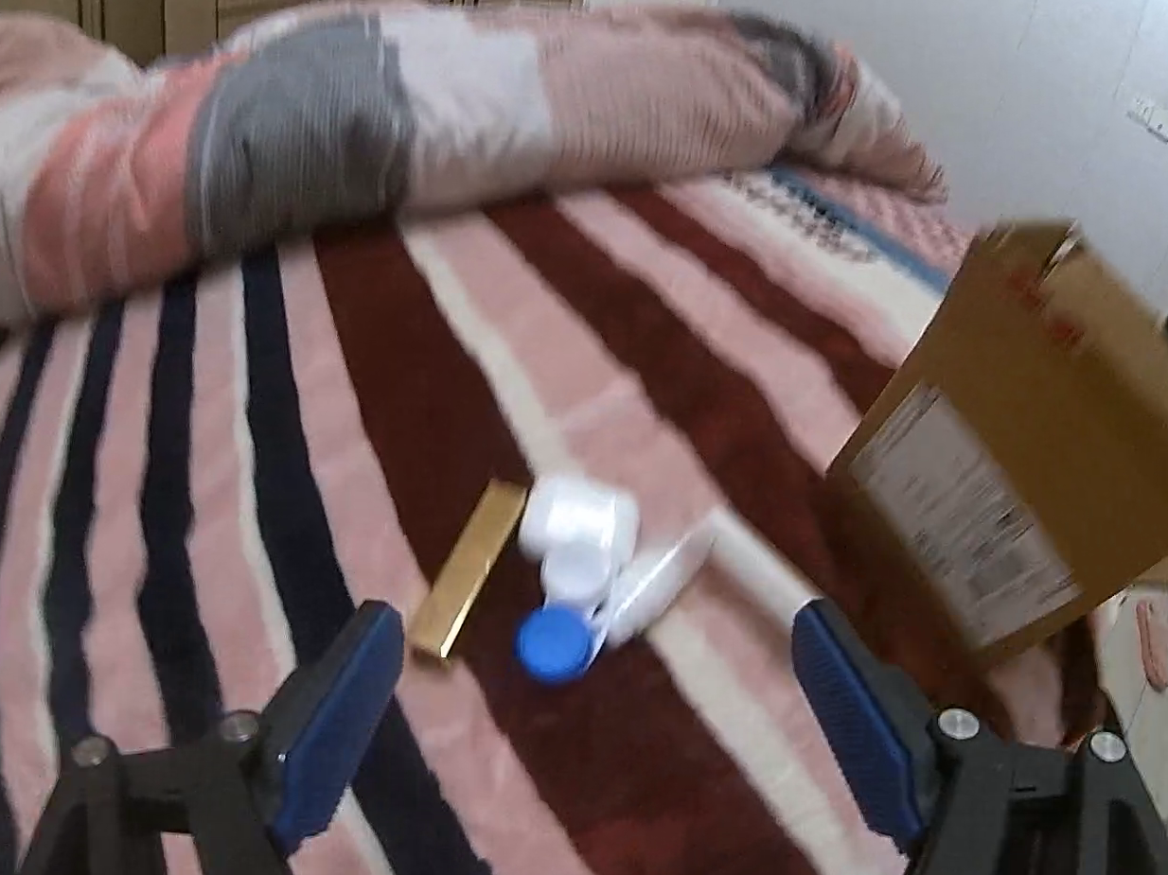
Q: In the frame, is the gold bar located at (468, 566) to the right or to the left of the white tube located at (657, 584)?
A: left
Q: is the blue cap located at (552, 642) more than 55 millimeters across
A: no
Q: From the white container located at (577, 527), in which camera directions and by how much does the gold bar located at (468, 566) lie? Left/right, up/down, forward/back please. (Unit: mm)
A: left: 45, down: 14, back: 22
